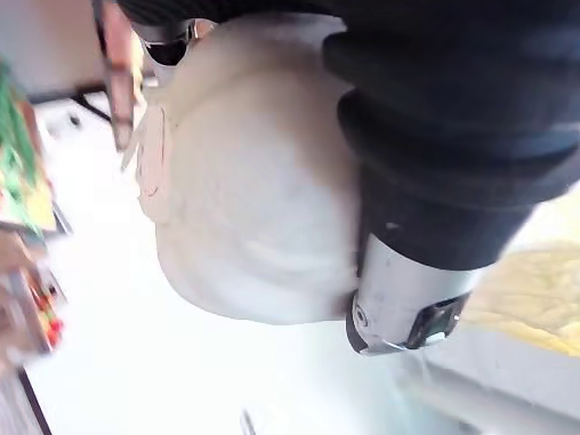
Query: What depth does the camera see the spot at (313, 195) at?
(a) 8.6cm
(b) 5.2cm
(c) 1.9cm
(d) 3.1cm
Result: a
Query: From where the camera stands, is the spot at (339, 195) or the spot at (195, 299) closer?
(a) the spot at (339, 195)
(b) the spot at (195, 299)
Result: a
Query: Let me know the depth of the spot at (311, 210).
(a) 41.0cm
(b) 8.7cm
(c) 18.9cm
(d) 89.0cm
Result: b
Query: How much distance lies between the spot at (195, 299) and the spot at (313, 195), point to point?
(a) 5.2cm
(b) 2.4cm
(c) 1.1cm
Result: a
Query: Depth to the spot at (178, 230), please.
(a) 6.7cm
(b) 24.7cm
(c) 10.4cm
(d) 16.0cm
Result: c
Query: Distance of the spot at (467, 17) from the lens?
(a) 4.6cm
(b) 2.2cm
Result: a
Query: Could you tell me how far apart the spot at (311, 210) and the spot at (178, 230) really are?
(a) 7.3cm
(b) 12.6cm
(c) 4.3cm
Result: c
